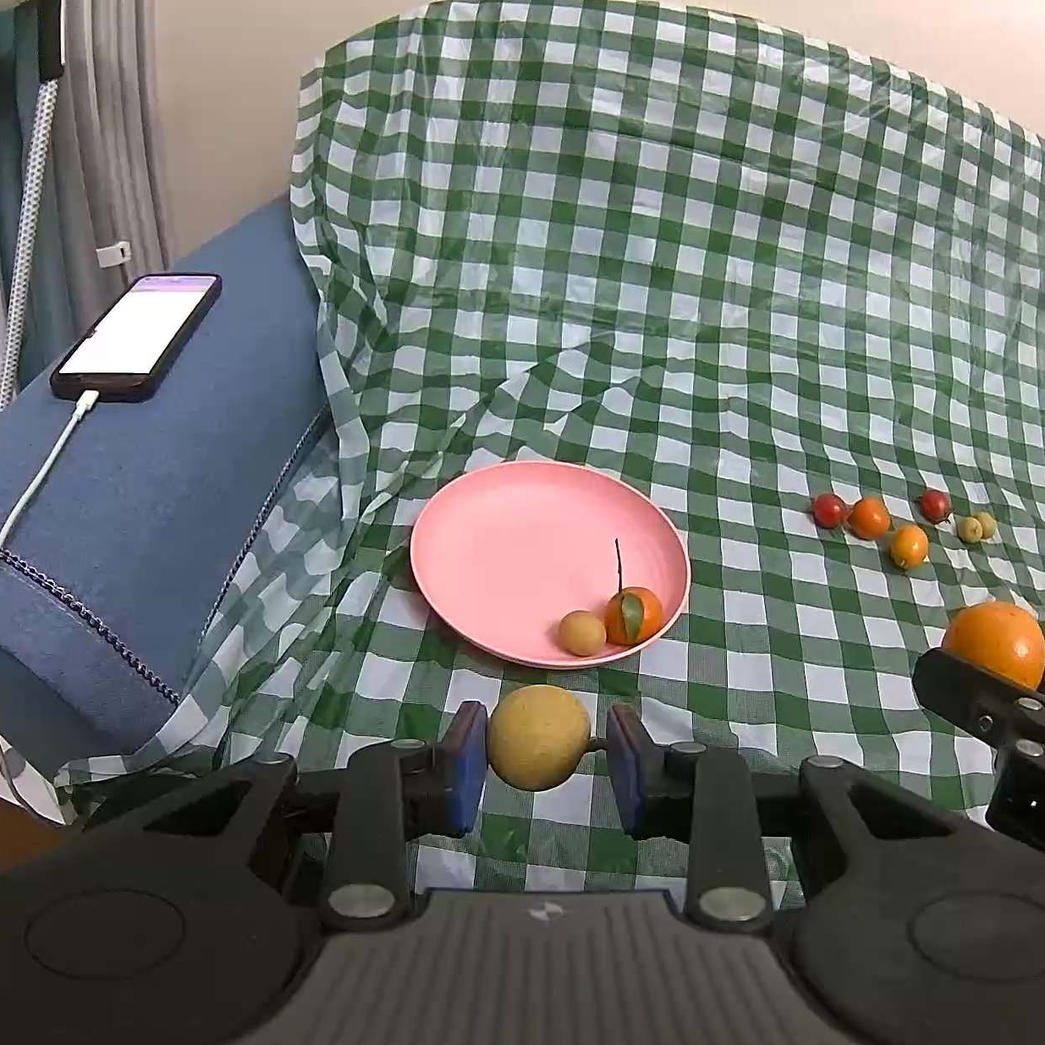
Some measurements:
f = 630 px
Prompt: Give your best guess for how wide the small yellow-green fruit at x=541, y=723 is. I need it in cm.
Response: 2.2 centimetres.

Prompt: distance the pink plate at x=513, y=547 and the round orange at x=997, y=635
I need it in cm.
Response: 35.7 centimetres.

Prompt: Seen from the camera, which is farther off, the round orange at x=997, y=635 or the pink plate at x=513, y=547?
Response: The pink plate.

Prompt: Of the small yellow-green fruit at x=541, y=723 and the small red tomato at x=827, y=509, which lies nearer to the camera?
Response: The small yellow-green fruit.

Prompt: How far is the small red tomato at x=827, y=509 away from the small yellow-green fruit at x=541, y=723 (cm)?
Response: 48.1 centimetres.

